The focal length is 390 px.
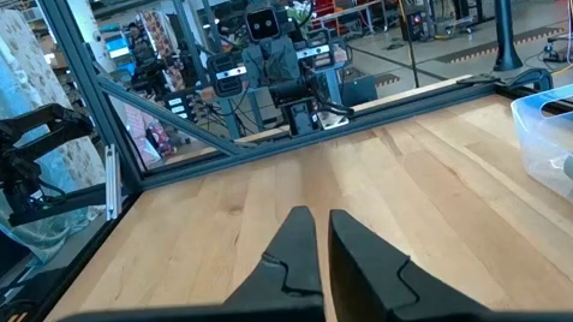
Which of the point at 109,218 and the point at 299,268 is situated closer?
the point at 299,268

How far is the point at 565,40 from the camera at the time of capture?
11.010ft

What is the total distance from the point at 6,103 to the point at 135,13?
6.211 feet

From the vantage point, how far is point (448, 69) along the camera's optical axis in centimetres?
365.4

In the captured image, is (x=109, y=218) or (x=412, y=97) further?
(x=412, y=97)

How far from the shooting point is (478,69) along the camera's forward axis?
135.53 inches

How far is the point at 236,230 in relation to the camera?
522 millimetres

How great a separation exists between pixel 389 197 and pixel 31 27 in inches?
157.97

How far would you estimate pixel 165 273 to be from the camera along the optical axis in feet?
1.549

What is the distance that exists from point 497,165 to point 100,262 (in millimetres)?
550

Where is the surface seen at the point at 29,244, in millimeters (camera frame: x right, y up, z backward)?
(-1766, -574, -2656)

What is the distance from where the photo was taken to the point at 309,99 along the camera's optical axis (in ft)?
2.441

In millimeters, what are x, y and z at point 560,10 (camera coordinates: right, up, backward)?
(3275, 1802, -4612)

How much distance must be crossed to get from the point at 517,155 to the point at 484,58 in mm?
3684

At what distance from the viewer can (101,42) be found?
14.141ft

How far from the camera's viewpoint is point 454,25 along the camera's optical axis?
4.784 metres

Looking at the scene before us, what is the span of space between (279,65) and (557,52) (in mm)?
3708

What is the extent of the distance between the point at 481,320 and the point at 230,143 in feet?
2.443

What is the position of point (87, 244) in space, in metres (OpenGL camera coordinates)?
(-0.310, -0.130, -0.603)

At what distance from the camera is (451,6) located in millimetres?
4757

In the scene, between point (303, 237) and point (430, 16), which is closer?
point (303, 237)

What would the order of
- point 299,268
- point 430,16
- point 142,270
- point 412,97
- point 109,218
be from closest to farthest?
point 299,268 → point 142,270 → point 109,218 → point 412,97 → point 430,16

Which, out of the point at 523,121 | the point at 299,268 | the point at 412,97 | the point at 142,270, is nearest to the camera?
the point at 299,268
